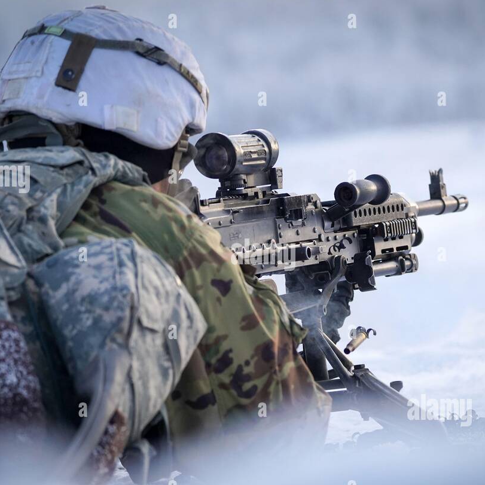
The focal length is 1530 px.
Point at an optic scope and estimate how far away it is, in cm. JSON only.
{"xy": [240, 160], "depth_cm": 251.3}
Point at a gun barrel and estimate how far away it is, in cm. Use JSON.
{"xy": [442, 204], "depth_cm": 311.6}
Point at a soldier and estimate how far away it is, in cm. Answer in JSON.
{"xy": [153, 132], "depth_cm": 176.3}
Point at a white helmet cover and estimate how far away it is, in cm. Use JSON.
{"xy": [106, 77], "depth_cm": 172.4}
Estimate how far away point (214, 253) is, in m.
1.678
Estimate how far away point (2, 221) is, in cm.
153.7
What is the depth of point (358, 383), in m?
2.748
